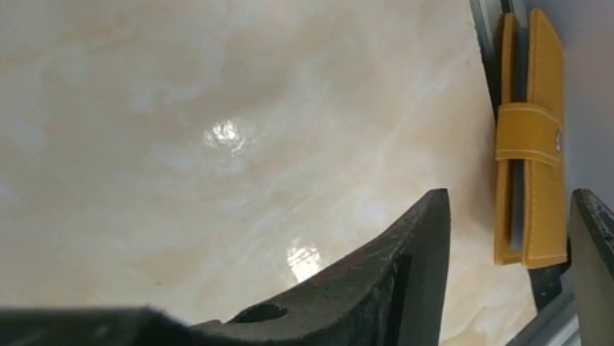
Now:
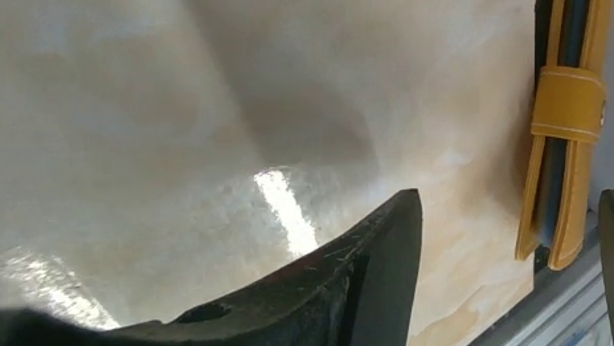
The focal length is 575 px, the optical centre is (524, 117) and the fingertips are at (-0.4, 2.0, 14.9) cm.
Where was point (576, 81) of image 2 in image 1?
[525, 112]
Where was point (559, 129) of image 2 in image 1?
[515, 151]
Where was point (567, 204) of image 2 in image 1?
[529, 215]
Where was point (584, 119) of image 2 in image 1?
[534, 142]
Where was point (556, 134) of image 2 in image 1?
[514, 156]
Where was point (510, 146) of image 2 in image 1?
[482, 174]
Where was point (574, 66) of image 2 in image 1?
[523, 102]
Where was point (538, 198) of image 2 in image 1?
[509, 215]
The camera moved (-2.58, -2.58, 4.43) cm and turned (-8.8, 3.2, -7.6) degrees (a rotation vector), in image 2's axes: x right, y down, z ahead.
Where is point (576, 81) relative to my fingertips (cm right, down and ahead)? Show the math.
In image 1: (525, 112)
Lens distortion: small
With the camera's turn undone = (525, 112) rotated by (8.8, -3.2, 7.6) degrees = (499, 21)
Parallax in x = 499 − 576 = -77 px
Pixels from centre = 499 − 524 = -25 px
Depth = (focal length × move right − pixels from centre × move ahead) / parallax = (575 × (-2.58) − (-25) × 4.43) / (-77) = (-1483.5 − (-110.75)) / (-77) = -1372.75 / (-77) = 17.8 cm
Right of the camera = (x − centre x) × depth / focal length = (576 − 524) × 17.8 / 575 = 1.6 cm
Down from the camera = (y − centre y) × depth / focal length = (81 − 117) × 17.8 / 575 = -1.1 cm
Offset = (right, down, depth) − fingertips = (1.6, -1.1, 17.8) − (-0.4, 2.0, 14.9) = (2.0, -3.1, 2.9) cm
Would closing now pinch that exact spot? no
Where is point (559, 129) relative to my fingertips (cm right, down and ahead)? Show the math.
In image 1: (515, 151)
Lens distortion: small
With the camera's turn undone = (515, 151) rotated by (8.8, -3.2, 7.6) degrees = (484, 59)
Parallax in x = 484 − 559 = -75 px
Pixels from centre = 484 − 524 = -40 px
Depth = (focal length × move right − pixels from centre × move ahead) / parallax = (575 × (-2.58) − (-40) × 4.43) / (-75) = (-1483.5 − (-177.2)) / (-75) = -1306.3 / (-75) = 17.4 cm
Right of the camera = (x − centre x) × depth / focal length = (559 − 524) × 17.4 / 575 = 1.1 cm
Down from the camera = (y − centre y) × depth / focal length = (129 − 117) × 17.4 / 575 = 0.4 cm
Offset = (right, down, depth) − fingertips = (1.1, 0.4, 17.4) − (-0.4, 2.0, 14.9) = (1.5, -1.6, 2.5) cm
Would closing now pinch that exact spot? no
